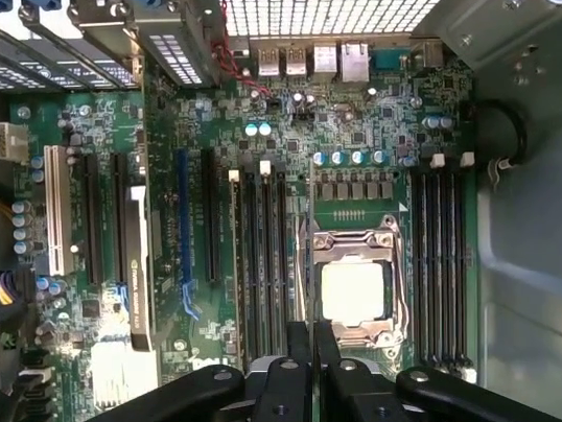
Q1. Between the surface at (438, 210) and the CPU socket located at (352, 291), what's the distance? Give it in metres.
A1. 0.083 m

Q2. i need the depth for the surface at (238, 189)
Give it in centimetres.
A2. 27.5 cm

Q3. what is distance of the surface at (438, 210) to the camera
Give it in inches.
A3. 11.3 in

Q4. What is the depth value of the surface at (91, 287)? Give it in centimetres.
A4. 28.5 cm

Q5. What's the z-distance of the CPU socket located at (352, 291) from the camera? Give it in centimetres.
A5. 28.3 cm

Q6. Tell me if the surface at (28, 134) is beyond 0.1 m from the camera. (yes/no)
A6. yes

